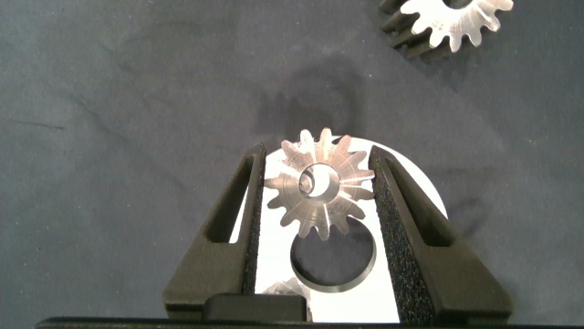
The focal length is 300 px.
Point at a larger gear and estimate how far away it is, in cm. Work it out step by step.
Pixel: (317, 183)
Opposite edges: (299, 234), (341, 138)
Size in the image = √((341 - 299)² + (234 - 138)²) = 105 px
True size ≈ 4.1 cm
Depth = focal length · true size / size in the image = 300 · 4.1 / 105 = 11.7 cm
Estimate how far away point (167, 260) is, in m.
0.180
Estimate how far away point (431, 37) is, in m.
0.129
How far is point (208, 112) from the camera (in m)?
0.164
